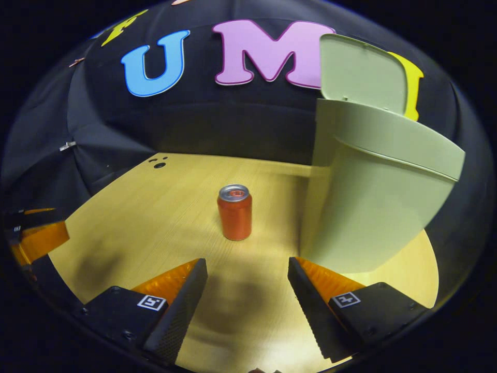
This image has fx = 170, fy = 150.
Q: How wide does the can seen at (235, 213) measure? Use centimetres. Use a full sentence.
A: The real width of the can seen at (235, 213) is roughly 5.8 cm.
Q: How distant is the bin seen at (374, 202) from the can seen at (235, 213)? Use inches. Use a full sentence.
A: The distance from the can seen at (235, 213) to the bin seen at (374, 202) is 8.4 in.
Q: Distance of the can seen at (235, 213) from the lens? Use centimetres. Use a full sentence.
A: Seen from the camera, the can seen at (235, 213) lies at a depth of 28.3 cm.
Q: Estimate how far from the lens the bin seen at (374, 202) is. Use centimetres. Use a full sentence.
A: The estimated depth of the bin seen at (374, 202) from the camera is 13.2 cm.
